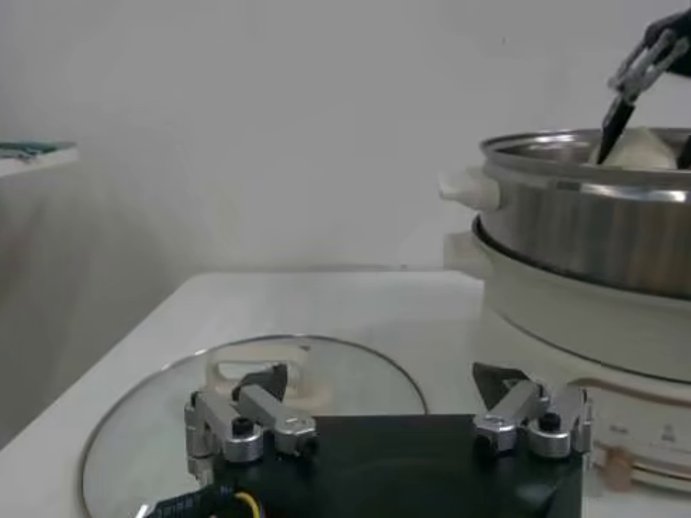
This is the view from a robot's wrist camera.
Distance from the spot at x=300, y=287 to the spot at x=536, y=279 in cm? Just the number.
41.2

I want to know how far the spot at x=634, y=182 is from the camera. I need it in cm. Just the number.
26.0

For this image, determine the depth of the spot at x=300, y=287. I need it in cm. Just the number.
67.7

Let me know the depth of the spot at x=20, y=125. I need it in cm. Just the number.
70.0

